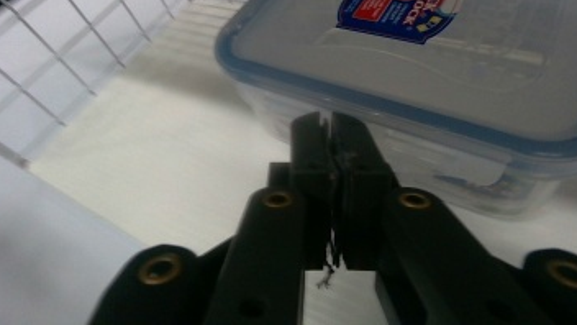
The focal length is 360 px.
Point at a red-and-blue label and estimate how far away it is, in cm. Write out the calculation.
Pixel: (402, 4)
Endpoints: (342, 0), (456, 11)
Size in the image = sqrt((456 - 342)^2 + (11 - 0)^2) = 115 px
True size: about 3.9 cm
Depth = focal length * true size / size in the image = 360 * 3.9 / 115 = 12.2 cm
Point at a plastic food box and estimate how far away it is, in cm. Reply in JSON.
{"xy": [459, 41], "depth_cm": 10.4}
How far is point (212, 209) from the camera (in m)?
0.15
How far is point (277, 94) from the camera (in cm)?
11.7
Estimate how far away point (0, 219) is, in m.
0.19
